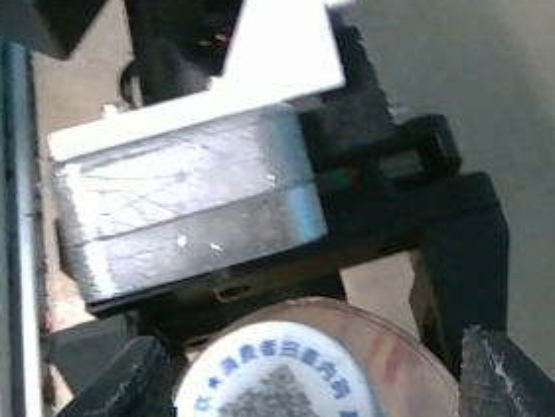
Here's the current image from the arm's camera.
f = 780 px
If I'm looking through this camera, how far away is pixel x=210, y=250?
About 4.9 in from the camera.

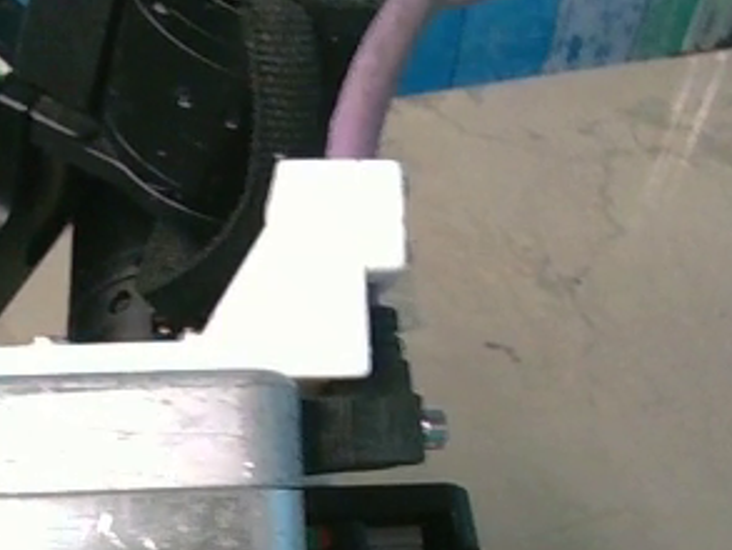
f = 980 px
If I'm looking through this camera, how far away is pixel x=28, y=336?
About 21.3 in from the camera.

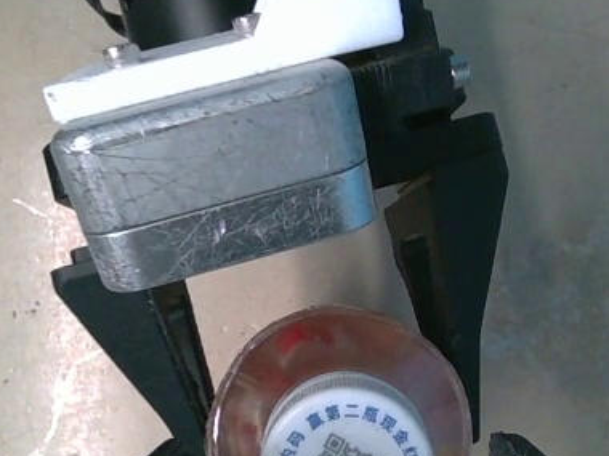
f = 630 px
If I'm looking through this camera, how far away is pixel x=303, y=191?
About 3.5 in from the camera.

